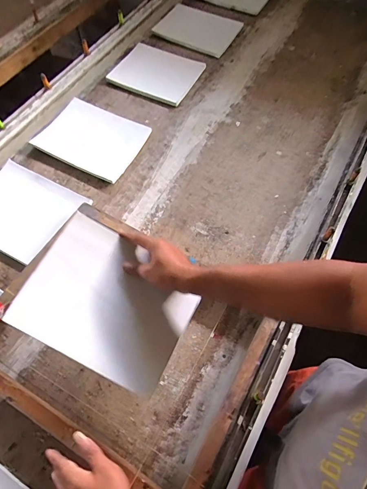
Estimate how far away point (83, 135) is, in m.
0.911
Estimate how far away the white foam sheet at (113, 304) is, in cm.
55.6
